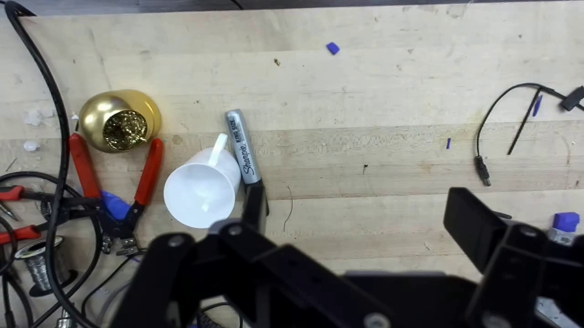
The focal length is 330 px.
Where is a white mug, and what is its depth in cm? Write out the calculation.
Position in the image: (200, 195)
Edge pixels: (173, 215), (237, 164)
Apparent size = sqrt((237 - 173)^2 + (215 - 164)^2) = 82 px
Real size ≈ 9.0 cm
Distance = focal length * real size / apparent size = 330 * 9.0 / 82 = 36.2 cm
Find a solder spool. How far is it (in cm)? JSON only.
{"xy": [39, 264], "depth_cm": 40.8}
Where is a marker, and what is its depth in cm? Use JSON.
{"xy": [242, 148], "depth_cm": 39.4}
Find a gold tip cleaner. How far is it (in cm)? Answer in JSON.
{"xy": [121, 120], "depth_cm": 34.6}
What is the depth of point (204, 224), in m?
0.354
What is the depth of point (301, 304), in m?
0.080
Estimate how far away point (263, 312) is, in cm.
9.8
